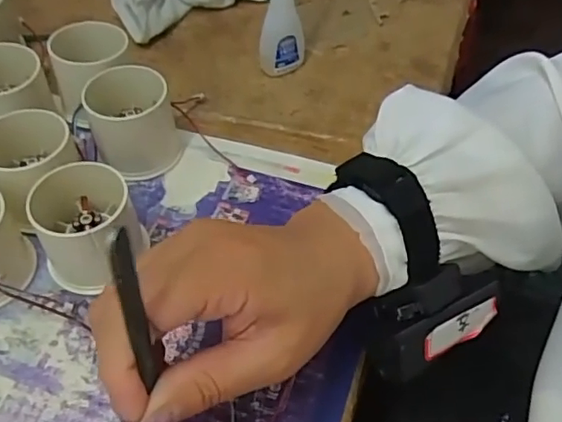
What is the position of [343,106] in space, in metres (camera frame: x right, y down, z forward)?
(0.045, -0.074, 0.415)

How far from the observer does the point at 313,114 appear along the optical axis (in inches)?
16.12

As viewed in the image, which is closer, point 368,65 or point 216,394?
point 216,394

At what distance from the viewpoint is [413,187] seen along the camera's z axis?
0.278m

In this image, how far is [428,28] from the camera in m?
0.480

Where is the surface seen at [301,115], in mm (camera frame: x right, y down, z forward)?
(15, -67, 409)

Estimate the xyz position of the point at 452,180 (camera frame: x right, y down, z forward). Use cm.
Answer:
(8.6, -1.5, 28.8)

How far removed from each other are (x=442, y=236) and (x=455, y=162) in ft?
0.128

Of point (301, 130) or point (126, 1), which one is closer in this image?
point (301, 130)

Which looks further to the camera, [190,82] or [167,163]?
[190,82]

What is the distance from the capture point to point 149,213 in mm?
354

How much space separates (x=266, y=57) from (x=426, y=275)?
222mm

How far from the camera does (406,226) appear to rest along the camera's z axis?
274 millimetres

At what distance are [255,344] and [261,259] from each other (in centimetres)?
3.3

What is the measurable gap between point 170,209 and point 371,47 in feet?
0.726

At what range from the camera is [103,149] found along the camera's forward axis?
0.367m

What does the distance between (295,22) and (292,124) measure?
7.6cm

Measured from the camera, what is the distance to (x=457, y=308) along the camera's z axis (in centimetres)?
27.9

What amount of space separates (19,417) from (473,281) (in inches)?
9.11

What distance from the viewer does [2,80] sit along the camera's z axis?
379 millimetres

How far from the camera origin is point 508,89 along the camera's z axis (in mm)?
349

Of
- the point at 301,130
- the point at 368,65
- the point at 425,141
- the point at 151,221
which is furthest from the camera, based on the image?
the point at 368,65

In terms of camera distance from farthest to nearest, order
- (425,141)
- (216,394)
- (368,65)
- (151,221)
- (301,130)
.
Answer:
(368,65) → (301,130) → (151,221) → (425,141) → (216,394)
